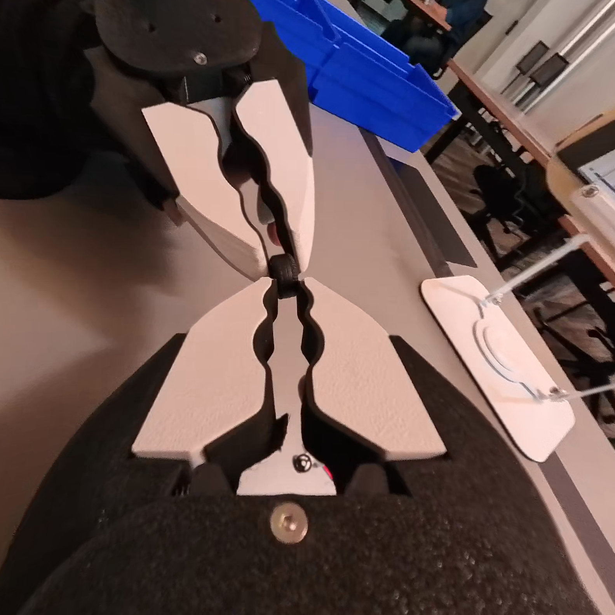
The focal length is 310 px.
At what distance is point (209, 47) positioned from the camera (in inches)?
5.40

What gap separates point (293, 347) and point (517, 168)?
1906 millimetres

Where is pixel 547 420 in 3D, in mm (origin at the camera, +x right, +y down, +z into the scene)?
(277, 132, 387)

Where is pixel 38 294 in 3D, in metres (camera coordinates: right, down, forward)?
(-0.163, -0.008, 0.178)

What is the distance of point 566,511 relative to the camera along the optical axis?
1.065 feet

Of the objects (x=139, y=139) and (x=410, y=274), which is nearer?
(x=139, y=139)

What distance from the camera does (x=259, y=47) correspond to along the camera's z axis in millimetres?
148

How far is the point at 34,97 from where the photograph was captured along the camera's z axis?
0.18m

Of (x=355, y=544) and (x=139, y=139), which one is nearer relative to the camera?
(x=355, y=544)

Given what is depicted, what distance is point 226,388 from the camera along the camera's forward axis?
76 mm

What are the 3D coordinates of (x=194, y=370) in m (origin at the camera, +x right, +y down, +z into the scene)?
(-0.030, 0.017, 0.081)

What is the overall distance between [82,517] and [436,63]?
14.419 ft

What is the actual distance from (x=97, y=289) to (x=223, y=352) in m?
0.16

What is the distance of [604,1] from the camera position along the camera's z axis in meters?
3.66

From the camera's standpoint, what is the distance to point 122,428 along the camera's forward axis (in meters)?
0.07

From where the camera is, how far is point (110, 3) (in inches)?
4.97

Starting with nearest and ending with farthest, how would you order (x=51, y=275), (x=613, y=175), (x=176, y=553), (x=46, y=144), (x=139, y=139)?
1. (x=176, y=553)
2. (x=139, y=139)
3. (x=51, y=275)
4. (x=46, y=144)
5. (x=613, y=175)

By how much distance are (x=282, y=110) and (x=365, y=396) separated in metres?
0.14

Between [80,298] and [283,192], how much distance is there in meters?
0.15

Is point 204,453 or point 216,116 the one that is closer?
point 204,453

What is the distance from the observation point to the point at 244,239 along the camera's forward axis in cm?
13.6

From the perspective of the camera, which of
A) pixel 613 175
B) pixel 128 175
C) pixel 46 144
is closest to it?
pixel 46 144

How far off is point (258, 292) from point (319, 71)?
0.54 metres
